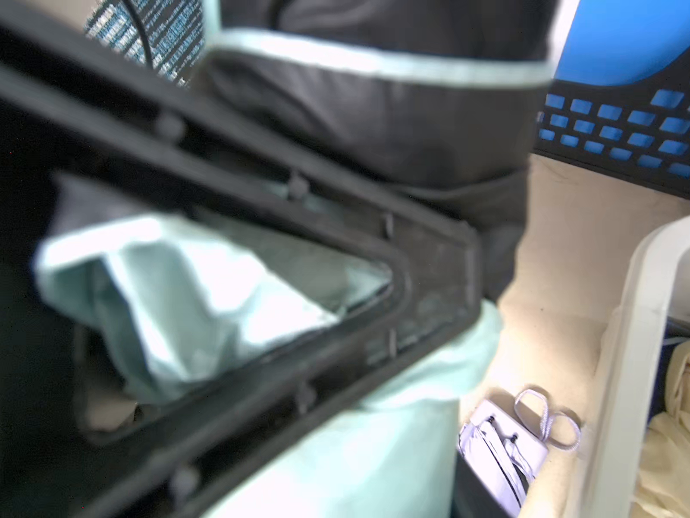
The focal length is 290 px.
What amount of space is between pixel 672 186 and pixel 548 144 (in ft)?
0.34

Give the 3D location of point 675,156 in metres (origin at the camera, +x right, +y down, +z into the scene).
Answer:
(0.275, -0.080, 0.247)

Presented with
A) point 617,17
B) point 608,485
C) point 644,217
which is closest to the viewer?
point 608,485

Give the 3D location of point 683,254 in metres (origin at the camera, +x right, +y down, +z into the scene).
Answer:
(0.157, -0.002, 0.138)

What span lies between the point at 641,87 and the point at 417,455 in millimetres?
307

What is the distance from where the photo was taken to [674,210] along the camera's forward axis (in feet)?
0.87

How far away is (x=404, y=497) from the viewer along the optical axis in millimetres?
49

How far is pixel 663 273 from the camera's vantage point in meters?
0.14

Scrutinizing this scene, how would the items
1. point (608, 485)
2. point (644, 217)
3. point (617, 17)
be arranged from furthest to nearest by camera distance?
point (644, 217) → point (617, 17) → point (608, 485)

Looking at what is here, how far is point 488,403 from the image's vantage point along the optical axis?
0.27m

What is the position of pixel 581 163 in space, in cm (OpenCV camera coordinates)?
(24.2, -9.1, 30.1)

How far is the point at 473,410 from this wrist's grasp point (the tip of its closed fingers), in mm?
228

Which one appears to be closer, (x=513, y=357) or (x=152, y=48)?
(x=513, y=357)

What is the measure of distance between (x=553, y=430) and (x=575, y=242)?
161 mm

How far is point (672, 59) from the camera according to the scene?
0.22 metres

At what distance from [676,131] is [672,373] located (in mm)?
180

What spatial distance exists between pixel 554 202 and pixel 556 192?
0.41 inches

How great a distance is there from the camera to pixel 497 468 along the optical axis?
250mm

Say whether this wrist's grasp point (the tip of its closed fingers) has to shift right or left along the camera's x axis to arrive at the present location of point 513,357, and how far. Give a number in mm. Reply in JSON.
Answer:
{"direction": "right", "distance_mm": 158}

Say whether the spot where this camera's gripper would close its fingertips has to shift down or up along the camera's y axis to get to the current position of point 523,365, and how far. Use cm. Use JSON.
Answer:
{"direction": "down", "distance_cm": 4.0}

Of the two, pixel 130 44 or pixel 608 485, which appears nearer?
pixel 608 485

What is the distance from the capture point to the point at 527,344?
0.27m

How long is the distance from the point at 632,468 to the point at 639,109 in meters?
0.25

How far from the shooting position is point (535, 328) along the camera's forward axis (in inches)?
10.82

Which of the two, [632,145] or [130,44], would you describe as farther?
[130,44]

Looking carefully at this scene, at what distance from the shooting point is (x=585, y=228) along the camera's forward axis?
11.30 inches

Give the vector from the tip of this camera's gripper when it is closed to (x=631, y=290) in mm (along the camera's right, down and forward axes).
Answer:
(137, -36, 45)
